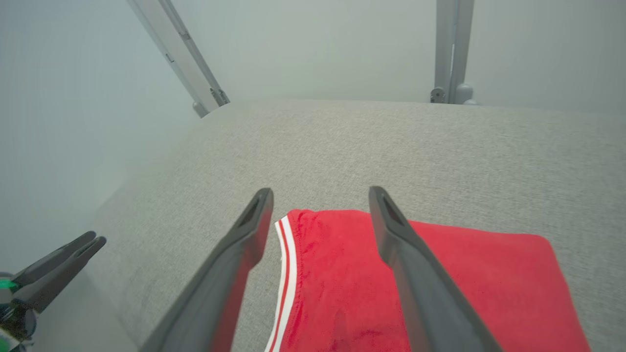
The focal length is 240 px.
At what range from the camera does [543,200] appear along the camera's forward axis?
213mm

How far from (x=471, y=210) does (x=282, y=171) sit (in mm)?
236

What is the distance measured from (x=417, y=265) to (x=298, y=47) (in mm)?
781

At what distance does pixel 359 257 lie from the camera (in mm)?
217

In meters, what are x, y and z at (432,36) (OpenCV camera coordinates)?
(0.278, -0.316, 0.534)

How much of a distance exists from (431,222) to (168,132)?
955mm

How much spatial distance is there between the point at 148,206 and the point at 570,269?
1.768 feet

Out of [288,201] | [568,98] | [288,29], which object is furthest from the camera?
[288,29]

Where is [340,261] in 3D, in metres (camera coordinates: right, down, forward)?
(0.027, 0.079, 0.220)

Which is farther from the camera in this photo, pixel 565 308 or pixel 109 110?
pixel 109 110

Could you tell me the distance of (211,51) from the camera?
920 millimetres

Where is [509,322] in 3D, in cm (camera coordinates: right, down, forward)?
(13.6, 10.1, 15.6)

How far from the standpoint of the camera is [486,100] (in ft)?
1.89

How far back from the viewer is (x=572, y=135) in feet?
0.83

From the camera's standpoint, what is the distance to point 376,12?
55.5cm

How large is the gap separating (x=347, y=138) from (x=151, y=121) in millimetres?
794

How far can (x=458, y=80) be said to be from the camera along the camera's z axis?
57.8 cm

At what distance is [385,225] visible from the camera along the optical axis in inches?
3.40

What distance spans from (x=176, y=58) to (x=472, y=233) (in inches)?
42.48

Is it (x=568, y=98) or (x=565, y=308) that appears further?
(x=568, y=98)

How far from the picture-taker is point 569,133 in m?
0.26

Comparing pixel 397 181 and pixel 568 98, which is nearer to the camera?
pixel 397 181

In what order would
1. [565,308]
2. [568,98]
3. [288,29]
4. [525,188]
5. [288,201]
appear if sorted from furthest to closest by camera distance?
[288,29] > [568,98] > [288,201] > [525,188] > [565,308]
